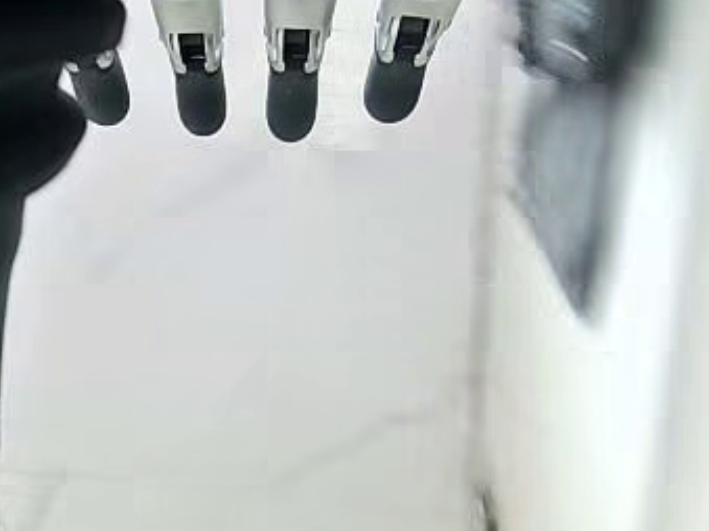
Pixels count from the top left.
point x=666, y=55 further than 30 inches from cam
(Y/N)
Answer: N.
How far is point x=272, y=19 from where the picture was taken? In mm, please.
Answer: 154 millimeters.
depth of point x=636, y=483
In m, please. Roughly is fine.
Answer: 0.37 meters.
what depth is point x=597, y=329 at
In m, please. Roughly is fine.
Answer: 0.41 meters.
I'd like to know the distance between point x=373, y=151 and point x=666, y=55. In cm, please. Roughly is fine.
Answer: 53 centimeters.
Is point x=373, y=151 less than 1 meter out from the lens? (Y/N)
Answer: Y.
